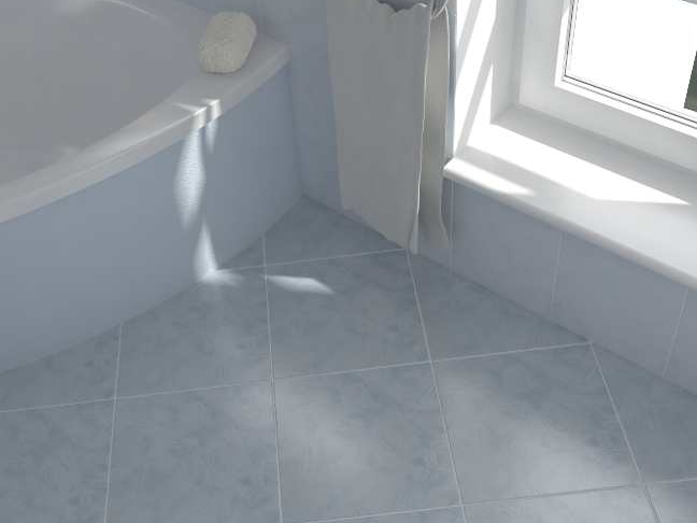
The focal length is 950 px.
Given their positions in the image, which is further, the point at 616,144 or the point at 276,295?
the point at 276,295

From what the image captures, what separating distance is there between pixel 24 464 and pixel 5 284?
1.19 ft

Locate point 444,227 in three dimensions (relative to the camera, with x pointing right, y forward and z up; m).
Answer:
(0.21, 2.10, 0.07)

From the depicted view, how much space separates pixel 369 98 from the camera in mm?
1892

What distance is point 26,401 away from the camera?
1.99 metres

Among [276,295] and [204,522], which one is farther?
[276,295]

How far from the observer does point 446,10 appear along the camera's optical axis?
67.3 inches

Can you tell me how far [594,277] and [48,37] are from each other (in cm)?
146

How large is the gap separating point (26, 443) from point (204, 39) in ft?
2.99

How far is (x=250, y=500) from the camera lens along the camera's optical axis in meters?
1.81

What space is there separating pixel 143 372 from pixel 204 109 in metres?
0.58

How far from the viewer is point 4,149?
2.52 metres

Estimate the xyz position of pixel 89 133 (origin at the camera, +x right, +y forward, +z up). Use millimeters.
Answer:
(-675, 2448, 333)

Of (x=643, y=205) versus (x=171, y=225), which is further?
(x=171, y=225)

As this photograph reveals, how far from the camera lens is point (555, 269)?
1.95m

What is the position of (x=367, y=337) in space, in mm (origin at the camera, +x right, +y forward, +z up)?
(40, 2063, -163)

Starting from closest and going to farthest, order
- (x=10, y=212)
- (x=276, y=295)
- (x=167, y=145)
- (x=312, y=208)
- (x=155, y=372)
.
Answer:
1. (x=10, y=212)
2. (x=167, y=145)
3. (x=155, y=372)
4. (x=276, y=295)
5. (x=312, y=208)

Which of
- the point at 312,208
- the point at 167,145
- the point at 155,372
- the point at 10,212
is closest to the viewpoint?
the point at 10,212

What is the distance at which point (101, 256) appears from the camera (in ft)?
6.50

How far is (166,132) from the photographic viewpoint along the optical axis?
188 centimetres

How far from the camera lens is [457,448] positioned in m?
1.86

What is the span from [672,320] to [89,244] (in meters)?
1.15

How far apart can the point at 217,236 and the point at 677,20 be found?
1.06m
